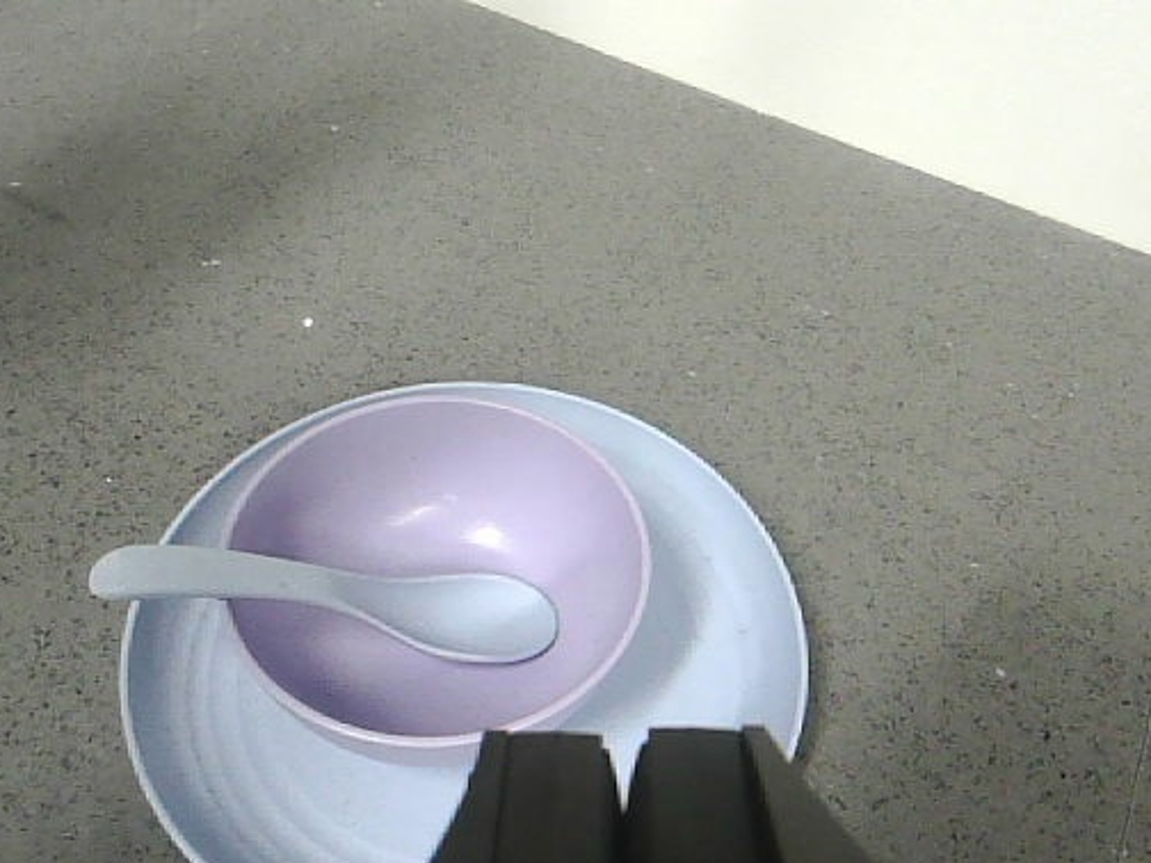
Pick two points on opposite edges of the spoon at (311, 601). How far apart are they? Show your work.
Actual span ≈ 15.1 cm
Edge pixels: (89, 581), (555, 624)
Span in pixels = √((555 - 89)² + (624 - 581)²) = 468 px
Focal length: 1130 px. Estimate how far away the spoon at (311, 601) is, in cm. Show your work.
Distance from the camera = focal length · actual span / span in pixels = 1130 · 15.1 / 468 = 36.5 cm
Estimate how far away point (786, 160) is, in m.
0.622
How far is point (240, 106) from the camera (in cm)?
59.7
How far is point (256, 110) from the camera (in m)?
0.596
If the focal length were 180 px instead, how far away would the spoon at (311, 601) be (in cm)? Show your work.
Distance from the camera = focal length · actual span / span in pixels = 180 · 15.1 / 468 = 5.8 cm
